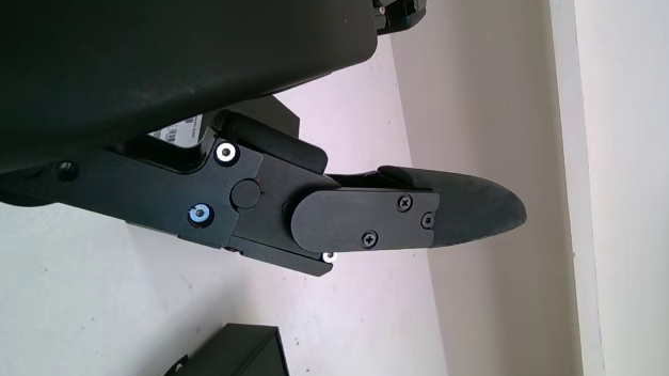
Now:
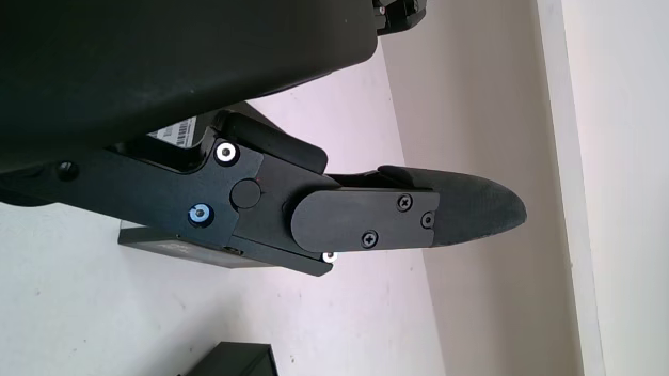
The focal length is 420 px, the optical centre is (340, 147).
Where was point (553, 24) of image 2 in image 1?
[564, 11]
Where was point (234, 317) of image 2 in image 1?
[240, 300]
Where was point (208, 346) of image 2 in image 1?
[215, 327]
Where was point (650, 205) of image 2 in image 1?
[655, 197]
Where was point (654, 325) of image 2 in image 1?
[655, 315]
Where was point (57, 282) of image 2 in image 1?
[65, 260]
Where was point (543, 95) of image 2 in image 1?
[551, 84]
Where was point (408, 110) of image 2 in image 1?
[413, 97]
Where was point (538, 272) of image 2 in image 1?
[540, 262]
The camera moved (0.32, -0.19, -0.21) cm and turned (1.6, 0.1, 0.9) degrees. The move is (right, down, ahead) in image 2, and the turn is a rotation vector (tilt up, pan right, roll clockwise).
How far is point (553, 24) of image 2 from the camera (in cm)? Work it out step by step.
In image 1: (564, 11)
Lens distortion: small
Without the rotation = (564, 11) rotated by (-1.6, -0.1, -0.9) degrees = (559, 21)
Parallax in x = 559 - 553 = 6 px, too small to triangulate
Depth ≈ 32.0 cm
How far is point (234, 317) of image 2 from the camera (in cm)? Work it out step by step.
In image 1: (240, 300)
Lens distortion: small
Without the rotation = (240, 300) rotated by (-1.6, -0.1, -0.9) degrees = (241, 315)
Parallax in x = 241 - 234 = 7 px, too small to triangulate
Depth ≈ 17.1 cm
